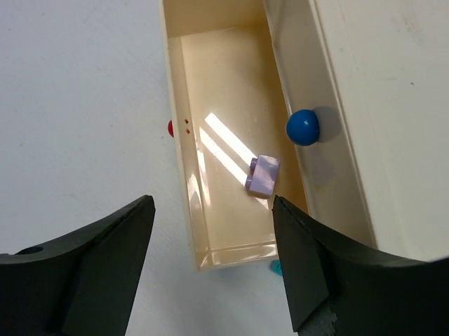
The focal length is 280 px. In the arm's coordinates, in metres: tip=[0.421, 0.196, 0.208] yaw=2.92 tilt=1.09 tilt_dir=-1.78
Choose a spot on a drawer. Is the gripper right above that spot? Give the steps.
Drawer: at (231, 87)
Where the gripper would land: (220, 212)
Offset right in the image ≈ 0.011 m
Offset up in the image ≈ 0.120 m
Image right, in the arm's axes = (cos(yaw), sin(yaw)) = (cos(2.92), sin(2.92)) = (-0.976, 0.220)
Image up, in the arm's axes = (-sin(yaw), cos(yaw)) = (-0.220, -0.976)
Move = offset right × image right + offset up × image up = 0.011 × (-0.976, 0.220) + 0.120 × (-0.220, -0.976) = (-0.037, -0.115) m
Goal = tip + move = (0.421, 0.196) + (-0.037, -0.115) = (0.384, 0.081) m
Length of the move = √((-0.037)² + (-0.115)²) = 0.121 m
Lined up (within 0.02 m)? 0.121 ≥ 0.02, so no
